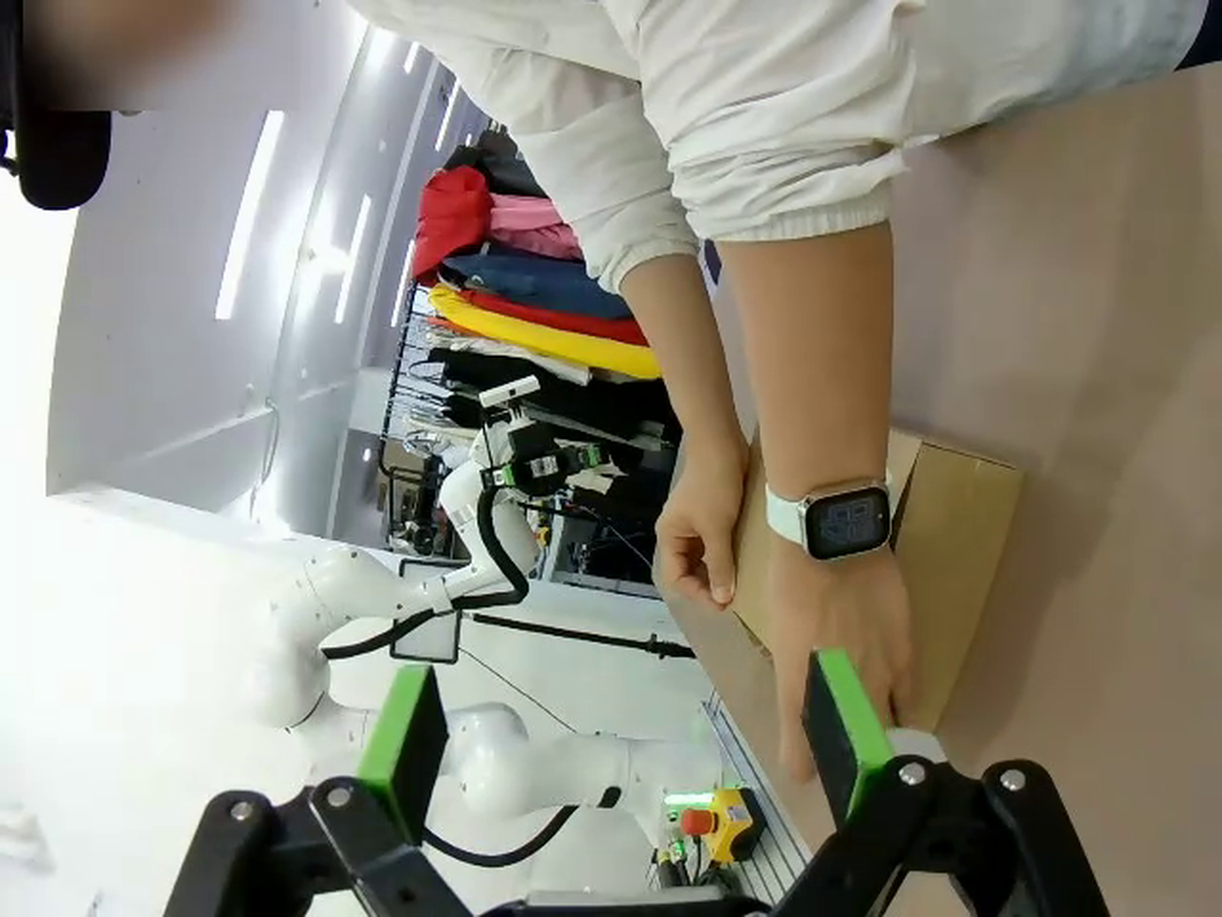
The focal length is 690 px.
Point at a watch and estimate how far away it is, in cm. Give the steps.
Position in the image: (842, 520)
Endpoints: (827, 487), (832, 558)
Span in pixels = sqrt((832 - 827)**2 + (558 - 487)**2) = 71 px
Physical span ~ 3.6 cm
Depth = focal length * physical span / span in pixels = 690 * 3.6 / 71 = 35.0 cm
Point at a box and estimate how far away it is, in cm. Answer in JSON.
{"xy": [957, 497], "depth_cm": 36.0}
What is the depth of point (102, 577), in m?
1.736
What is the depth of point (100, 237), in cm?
178.4
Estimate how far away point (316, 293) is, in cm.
441.3
